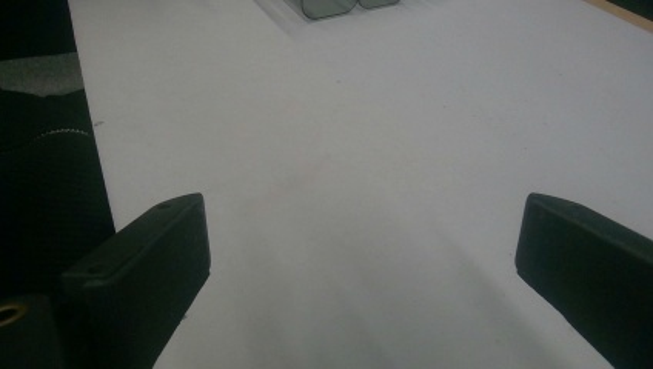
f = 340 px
Input: Depth estimate for the surface at (241, 289), please.
[A] 29 centimetres
[B] 15 centimetres
Output: B
Input: What depth does the camera see the surface at (442, 20) at?
[A] 33 centimetres
[B] 50 centimetres
Output: A
Input: So how far is the surface at (151, 148) from the surface at (442, 20)?
[A] 29 centimetres
[B] 17 centimetres
Output: A
Input: I want to know how far the surface at (151, 148) is from the camera.
[A] 38 centimetres
[B] 19 centimetres
Output: B
Input: The surface at (592, 189) or the surface at (476, 351): which one is farther away from the camera?
[A] the surface at (592, 189)
[B] the surface at (476, 351)
Output: A
Input: Camera-to-surface at (388, 113) range?
[A] 23 centimetres
[B] 13 centimetres
Output: A
Input: Checking: how far is the surface at (396, 305) from my camera right now?
[A] 9 centimetres
[B] 15 centimetres
[C] 6 centimetres
Output: B
Input: what is distance between the surface at (388, 113) and the surface at (592, 189)
[A] 13 centimetres
[B] 25 centimetres
[C] 7 centimetres
Output: A
